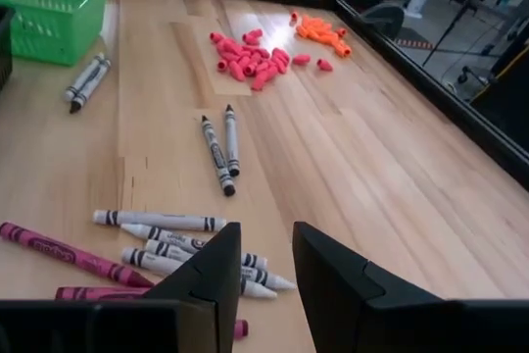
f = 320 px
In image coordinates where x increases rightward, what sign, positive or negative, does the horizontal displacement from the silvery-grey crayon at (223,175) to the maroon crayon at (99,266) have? negative
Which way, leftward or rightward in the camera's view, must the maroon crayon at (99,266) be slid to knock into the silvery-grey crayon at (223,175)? rightward
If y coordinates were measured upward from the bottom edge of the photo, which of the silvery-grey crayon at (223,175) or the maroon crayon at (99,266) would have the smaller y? the maroon crayon
